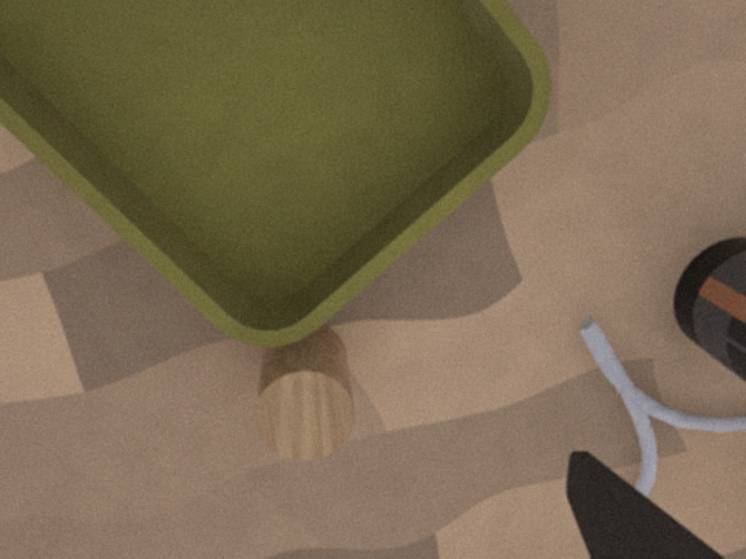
Robot, how far are your fingertips from the tray at 257,115?
A: 2.6 inches
B: 3.9 inches
C: 1.7 inches
D: 5.9 inches
Answer:
D: 5.9 inches
Robot, how far are your fingertips from the cylinder at 305,397?
A: 2.3 inches
B: 4.2 inches
Answer:
B: 4.2 inches
Robot, how far are your fingertips from the spot at 255,433?
A: 9.0 inches
B: 6.4 inches
Answer:
B: 6.4 inches
Robot, how far are your fingertips from the spot at 515,122?
A: 1.9 inches
B: 5.7 inches
C: 3.3 inches
Answer:
B: 5.7 inches
Robot, how far are your fingertips from the spot at 459,417?
A: 4.7 inches
B: 2.3 inches
C: 6.8 inches
D: 3.3 inches
Answer:
C: 6.8 inches
